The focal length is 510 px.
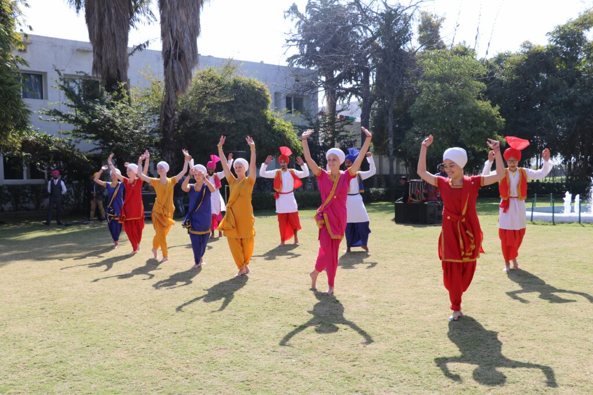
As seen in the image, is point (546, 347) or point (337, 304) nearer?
point (546, 347)

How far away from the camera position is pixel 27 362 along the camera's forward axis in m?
4.16

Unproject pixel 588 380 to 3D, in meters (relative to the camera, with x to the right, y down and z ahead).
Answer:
(2.07, 1.31, 3.60)

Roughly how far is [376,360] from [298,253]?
5709 millimetres

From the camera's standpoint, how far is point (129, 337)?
478 cm

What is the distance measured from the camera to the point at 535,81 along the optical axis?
2877 cm

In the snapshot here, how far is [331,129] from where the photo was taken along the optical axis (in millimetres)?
29391

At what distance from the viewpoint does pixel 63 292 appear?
22.0ft

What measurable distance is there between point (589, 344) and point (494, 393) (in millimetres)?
1454

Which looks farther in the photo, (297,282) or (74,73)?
(74,73)

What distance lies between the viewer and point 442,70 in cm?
2602

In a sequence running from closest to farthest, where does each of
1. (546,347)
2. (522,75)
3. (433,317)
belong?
(546,347) → (433,317) → (522,75)

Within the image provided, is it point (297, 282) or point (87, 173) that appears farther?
point (87, 173)

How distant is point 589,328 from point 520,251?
4903 mm

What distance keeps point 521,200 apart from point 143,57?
69.3ft

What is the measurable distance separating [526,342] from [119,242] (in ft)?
31.9

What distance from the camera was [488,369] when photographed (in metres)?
3.86

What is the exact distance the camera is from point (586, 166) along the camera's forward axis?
2947 centimetres

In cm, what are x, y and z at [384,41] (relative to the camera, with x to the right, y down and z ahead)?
(473, -844, 2730)

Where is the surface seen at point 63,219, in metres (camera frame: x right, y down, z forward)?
(-8.88, 0.84, 19.27)

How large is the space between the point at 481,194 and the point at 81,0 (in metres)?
24.2

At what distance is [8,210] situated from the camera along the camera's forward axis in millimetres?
20844

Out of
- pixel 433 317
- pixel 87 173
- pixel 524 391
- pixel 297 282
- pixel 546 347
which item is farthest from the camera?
pixel 87 173
